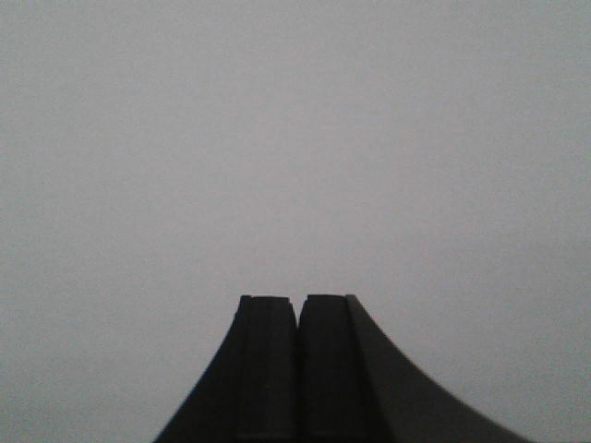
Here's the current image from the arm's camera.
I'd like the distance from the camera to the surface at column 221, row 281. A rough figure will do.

around 56cm

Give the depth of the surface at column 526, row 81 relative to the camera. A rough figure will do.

around 53cm

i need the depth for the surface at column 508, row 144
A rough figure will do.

around 54cm

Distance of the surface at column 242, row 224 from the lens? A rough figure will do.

around 55cm

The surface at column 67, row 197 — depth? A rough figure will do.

around 55cm

